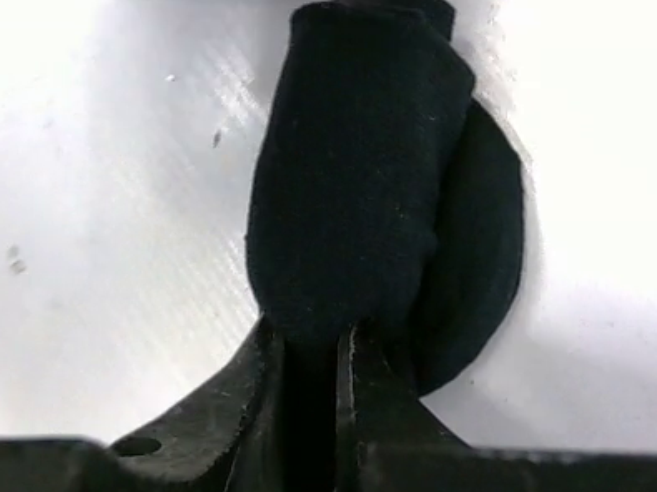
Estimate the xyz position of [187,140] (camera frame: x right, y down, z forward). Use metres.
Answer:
(-0.039, -0.029, 0.181)

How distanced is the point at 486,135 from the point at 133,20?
0.348 feet

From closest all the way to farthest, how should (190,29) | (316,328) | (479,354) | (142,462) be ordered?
(142,462)
(316,328)
(479,354)
(190,29)

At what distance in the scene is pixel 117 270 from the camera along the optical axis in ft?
0.635

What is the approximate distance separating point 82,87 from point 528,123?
12.9 centimetres

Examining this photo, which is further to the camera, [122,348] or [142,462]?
[122,348]

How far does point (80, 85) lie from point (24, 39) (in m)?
0.027

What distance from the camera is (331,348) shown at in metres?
0.123

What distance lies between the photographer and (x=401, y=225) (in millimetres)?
128

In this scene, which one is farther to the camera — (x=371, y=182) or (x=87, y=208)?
(x=87, y=208)

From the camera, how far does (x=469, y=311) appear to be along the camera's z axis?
0.140 m

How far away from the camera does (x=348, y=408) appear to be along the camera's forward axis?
0.291 feet

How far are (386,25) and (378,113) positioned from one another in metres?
0.018

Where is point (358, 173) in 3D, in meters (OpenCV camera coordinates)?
(0.006, -0.014, 0.129)

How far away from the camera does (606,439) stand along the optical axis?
0.143 m

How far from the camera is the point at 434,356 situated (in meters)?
0.143

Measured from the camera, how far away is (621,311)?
14.0 centimetres

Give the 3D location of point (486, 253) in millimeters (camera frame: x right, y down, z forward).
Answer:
(34, 2, 140)

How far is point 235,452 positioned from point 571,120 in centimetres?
10.6

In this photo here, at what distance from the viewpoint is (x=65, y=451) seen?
0.034 meters

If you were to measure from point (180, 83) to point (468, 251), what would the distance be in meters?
0.093

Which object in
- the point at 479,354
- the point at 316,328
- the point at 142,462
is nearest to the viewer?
the point at 142,462

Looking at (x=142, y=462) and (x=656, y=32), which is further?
(x=656, y=32)
